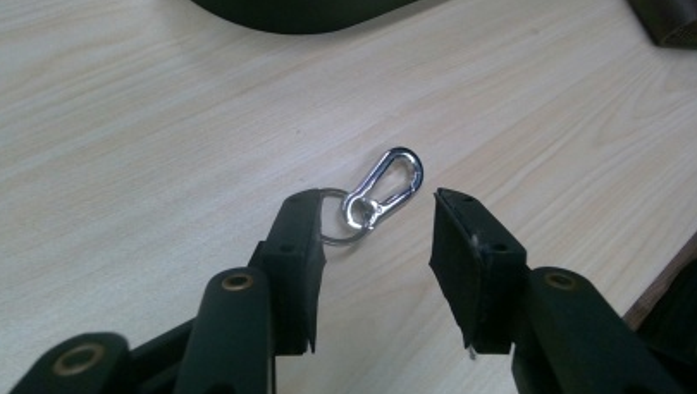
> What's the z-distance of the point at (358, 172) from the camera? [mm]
177
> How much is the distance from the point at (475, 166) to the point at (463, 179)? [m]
0.012
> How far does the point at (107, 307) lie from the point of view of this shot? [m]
0.135
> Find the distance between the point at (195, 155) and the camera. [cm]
16.1
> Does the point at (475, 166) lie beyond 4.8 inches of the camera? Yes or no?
yes
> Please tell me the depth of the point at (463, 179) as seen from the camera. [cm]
19.0
